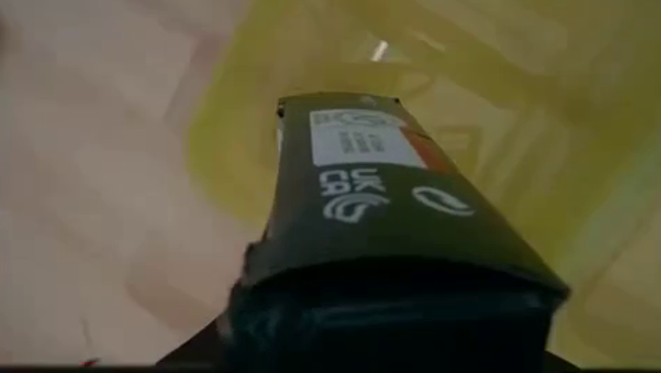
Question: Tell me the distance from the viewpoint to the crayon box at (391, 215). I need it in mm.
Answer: Approximately 60 mm

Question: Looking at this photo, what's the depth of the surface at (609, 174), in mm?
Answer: Approximately 187 mm

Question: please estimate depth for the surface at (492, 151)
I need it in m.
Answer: Approximately 0.193 m

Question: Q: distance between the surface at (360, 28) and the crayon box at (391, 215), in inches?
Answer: Approximately 6.1 in

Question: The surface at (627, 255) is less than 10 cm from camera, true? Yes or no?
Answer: No

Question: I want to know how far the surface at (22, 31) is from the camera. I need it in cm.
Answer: Approximately 22.4 cm

